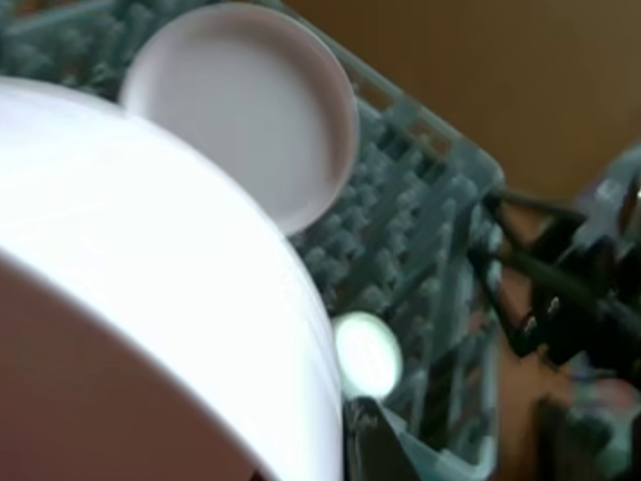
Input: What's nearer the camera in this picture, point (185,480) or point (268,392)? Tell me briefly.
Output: Point (268,392) is nearer the lens.
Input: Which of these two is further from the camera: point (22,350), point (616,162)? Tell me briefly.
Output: Farther: point (616,162)
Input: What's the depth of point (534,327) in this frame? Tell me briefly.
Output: Looks like 37.0 centimetres.
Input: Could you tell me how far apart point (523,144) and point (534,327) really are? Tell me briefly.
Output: It comes to 57.7 centimetres.
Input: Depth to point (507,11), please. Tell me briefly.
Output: I'd say 79.0 centimetres.
